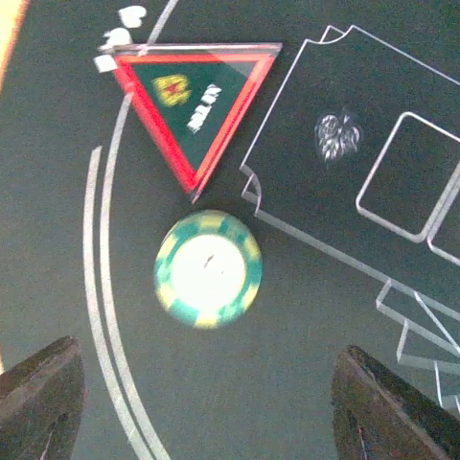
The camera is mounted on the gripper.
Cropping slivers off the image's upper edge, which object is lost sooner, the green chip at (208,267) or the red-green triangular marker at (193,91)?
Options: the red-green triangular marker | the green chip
the red-green triangular marker
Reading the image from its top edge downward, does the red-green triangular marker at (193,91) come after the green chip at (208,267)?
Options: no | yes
no
